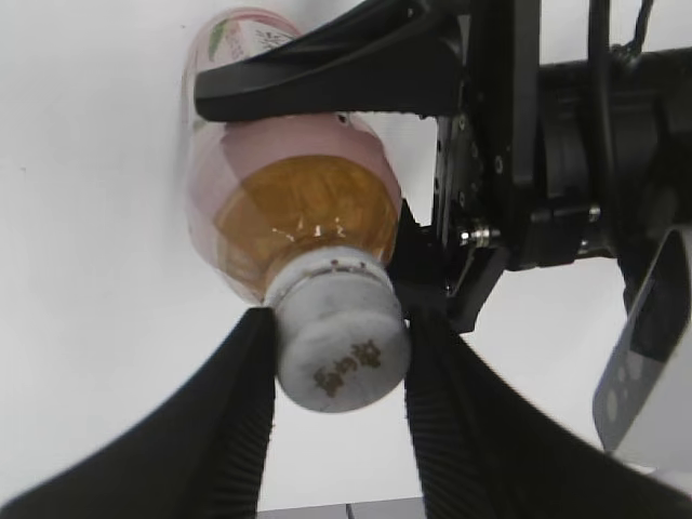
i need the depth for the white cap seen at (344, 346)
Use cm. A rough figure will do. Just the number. 11
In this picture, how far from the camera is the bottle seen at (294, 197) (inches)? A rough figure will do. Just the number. 5
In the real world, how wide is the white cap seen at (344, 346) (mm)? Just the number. 26
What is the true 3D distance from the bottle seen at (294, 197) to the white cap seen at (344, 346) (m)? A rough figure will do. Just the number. 0.05
